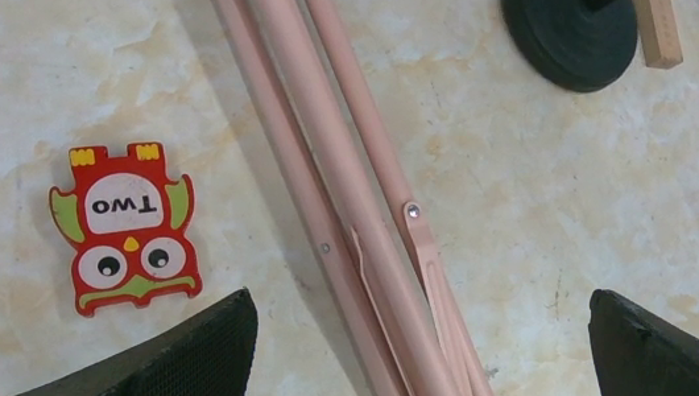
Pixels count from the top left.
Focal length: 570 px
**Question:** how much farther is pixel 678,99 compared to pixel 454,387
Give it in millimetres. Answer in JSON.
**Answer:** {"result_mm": 167}

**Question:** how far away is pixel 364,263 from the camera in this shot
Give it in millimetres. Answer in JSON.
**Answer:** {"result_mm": 254}

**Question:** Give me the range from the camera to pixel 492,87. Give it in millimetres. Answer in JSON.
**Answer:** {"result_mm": 357}

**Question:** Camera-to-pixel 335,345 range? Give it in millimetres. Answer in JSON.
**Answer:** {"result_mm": 286}

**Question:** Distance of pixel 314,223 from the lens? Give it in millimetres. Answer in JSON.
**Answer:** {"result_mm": 282}

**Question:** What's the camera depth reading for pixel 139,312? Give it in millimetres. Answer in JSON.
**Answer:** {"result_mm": 262}

